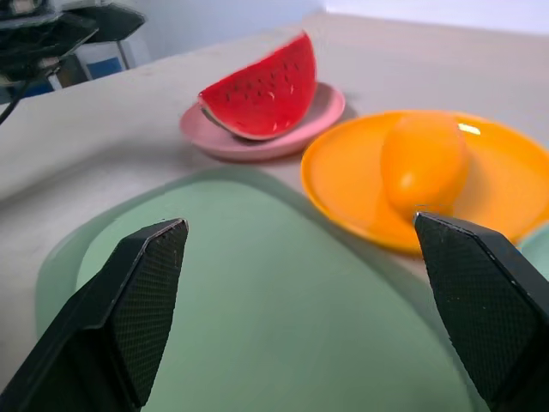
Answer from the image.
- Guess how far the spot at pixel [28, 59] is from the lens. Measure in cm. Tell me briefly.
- Approximately 25.2 cm.
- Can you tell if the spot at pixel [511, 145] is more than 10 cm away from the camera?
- Yes
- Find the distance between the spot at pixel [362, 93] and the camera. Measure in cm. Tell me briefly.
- Maybe 42.7 cm.
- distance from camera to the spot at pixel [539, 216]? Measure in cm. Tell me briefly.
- It's roughly 21.6 cm from the lens.
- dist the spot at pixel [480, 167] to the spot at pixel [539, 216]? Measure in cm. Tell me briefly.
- Around 6.9 cm, point to point.
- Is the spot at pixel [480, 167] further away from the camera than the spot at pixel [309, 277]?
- Yes
